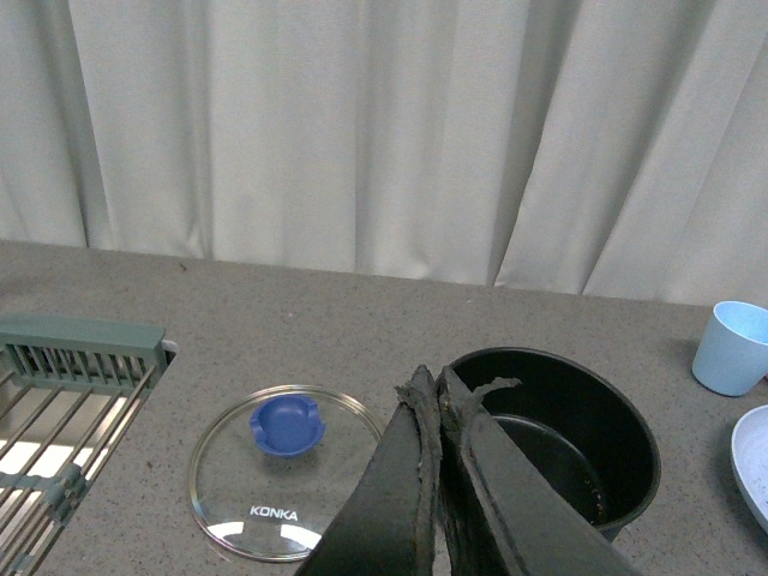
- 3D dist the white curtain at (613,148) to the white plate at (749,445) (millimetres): 350
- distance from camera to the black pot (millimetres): 425
